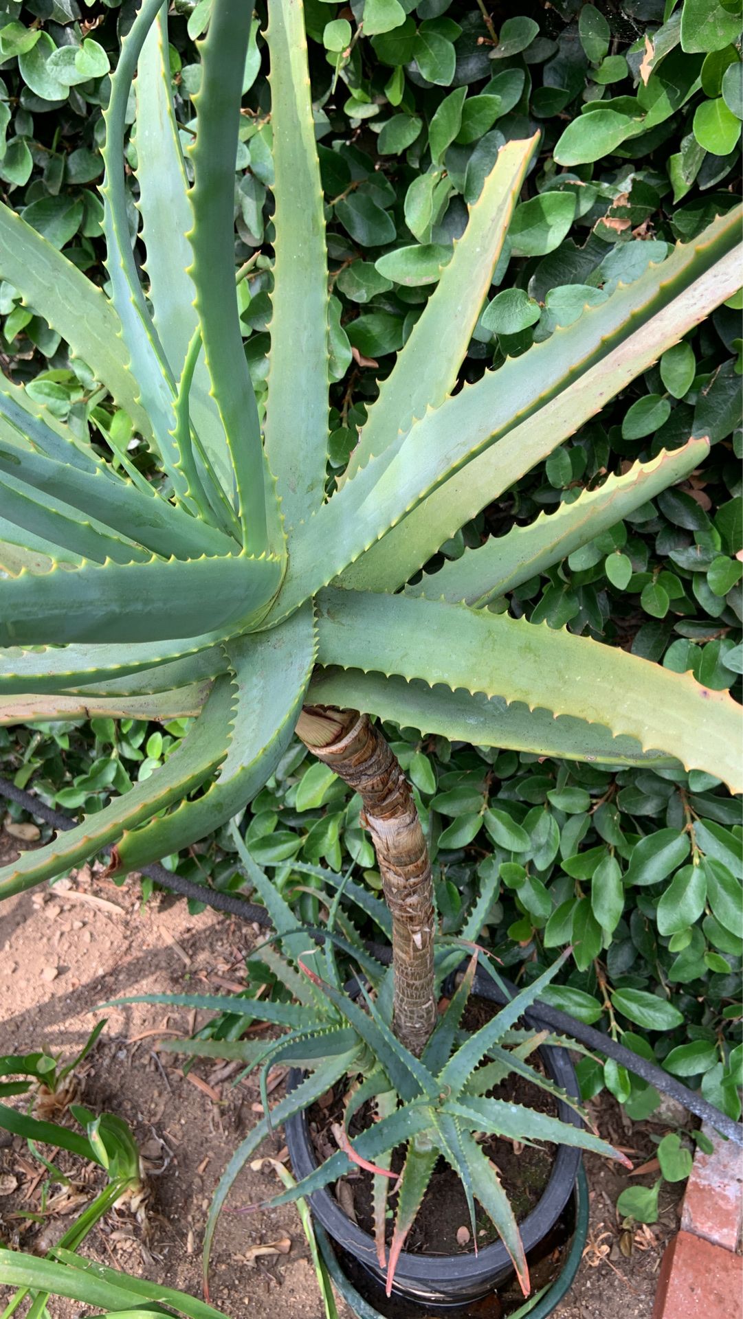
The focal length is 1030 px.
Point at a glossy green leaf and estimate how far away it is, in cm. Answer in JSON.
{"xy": [607, 894], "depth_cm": 95.7}
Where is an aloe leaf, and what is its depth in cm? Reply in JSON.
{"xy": [478, 719], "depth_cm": 58.9}
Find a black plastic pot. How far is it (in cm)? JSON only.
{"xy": [457, 1267], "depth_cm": 85.6}
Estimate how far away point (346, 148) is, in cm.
84.3
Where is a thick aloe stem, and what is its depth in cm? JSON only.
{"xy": [392, 854], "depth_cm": 68.7}
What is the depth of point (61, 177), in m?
0.97
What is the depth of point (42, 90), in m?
0.89
